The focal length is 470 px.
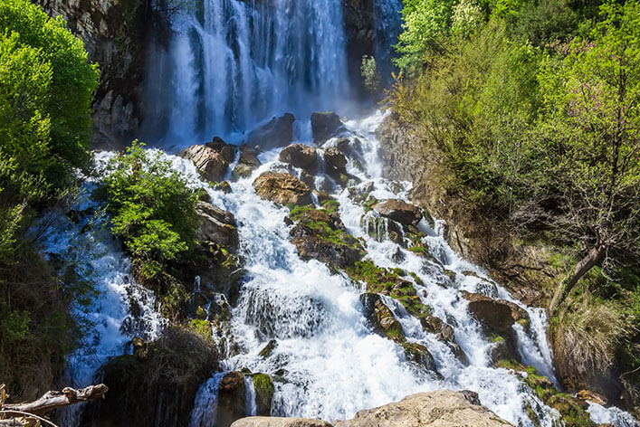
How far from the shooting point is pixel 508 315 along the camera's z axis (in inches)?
665

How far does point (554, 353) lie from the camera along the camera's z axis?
54.5ft

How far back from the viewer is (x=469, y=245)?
21.2 meters

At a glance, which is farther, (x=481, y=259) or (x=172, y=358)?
(x=481, y=259)

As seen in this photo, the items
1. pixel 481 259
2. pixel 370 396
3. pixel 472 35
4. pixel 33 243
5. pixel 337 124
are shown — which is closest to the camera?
pixel 33 243

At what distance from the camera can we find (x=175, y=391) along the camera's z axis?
11340mm

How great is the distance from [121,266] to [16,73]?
655 cm

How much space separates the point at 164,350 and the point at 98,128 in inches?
701

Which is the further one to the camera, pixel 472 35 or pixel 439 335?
pixel 472 35

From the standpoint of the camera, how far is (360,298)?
636 inches

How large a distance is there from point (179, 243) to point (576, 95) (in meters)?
15.1

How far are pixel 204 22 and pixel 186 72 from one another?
156 inches

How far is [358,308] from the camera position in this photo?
624 inches

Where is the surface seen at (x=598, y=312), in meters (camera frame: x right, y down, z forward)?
(8.94, 3.16, 16.42)

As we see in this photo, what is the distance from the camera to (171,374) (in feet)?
37.6

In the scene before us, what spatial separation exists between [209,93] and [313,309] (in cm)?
1880

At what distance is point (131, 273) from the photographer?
1441cm

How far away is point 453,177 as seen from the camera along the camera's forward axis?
21136mm

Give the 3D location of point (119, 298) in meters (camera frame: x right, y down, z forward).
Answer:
(-5.87, 2.49, 13.32)

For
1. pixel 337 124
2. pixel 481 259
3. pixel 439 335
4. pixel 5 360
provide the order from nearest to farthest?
pixel 5 360
pixel 439 335
pixel 481 259
pixel 337 124

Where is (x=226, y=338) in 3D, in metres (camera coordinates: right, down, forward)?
(-2.81, 3.70, 13.96)

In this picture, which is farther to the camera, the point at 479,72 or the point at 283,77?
the point at 283,77

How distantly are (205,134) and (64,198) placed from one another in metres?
15.1
